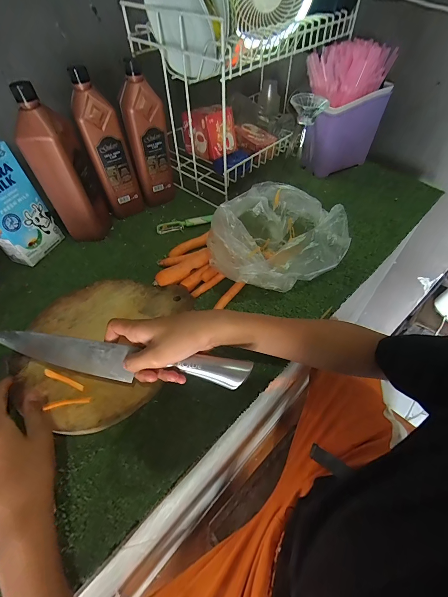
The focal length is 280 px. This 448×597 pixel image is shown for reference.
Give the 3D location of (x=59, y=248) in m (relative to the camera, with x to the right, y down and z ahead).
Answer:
(-0.334, -0.103, 0.577)

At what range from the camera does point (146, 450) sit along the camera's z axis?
35.2 cm

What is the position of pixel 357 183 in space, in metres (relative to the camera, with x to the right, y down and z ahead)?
(0.324, -0.278, 0.678)

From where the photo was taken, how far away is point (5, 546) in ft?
0.80

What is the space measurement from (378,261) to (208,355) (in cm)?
39.3

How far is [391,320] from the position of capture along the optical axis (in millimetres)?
1074

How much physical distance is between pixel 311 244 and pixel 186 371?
0.29 m

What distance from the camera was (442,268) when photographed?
855 millimetres

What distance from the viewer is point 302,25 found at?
0.53 m

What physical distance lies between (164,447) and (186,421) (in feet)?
0.13

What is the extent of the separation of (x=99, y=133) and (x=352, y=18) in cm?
59.6

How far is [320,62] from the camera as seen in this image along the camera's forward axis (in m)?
0.57

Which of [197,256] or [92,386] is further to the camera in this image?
[197,256]

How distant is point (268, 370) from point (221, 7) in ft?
1.85

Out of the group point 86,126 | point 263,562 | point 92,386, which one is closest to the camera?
point 92,386

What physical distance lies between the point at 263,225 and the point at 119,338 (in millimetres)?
316

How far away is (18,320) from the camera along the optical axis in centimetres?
46.2

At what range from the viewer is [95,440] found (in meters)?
0.36

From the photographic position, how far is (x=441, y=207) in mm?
758

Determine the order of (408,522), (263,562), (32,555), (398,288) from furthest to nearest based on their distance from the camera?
1. (398,288)
2. (263,562)
3. (408,522)
4. (32,555)

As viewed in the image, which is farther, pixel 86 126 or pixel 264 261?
pixel 86 126

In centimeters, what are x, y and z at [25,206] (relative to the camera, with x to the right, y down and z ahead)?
(-35.2, -16.4, 50.3)

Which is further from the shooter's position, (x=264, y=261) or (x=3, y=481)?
(x=264, y=261)
